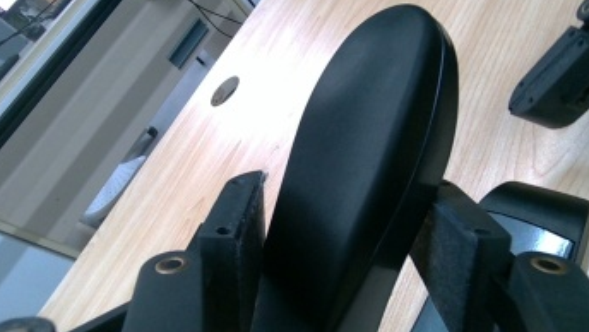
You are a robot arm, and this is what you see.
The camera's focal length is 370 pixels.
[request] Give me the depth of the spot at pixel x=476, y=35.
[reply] The camera is 0.271 m from the spot at pixel x=476, y=35.
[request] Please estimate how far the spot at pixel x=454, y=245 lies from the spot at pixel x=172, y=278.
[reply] Straight line: 0.054 m.
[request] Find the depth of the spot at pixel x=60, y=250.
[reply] Approximately 1.284 m.
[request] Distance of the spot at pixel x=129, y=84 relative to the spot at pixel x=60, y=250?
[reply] roughly 0.635 m
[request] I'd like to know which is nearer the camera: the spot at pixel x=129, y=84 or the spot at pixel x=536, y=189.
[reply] The spot at pixel x=536, y=189 is in front.
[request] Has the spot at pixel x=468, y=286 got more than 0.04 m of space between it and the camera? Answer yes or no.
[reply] Yes.
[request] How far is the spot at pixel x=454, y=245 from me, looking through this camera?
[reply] The depth is 0.074 m.
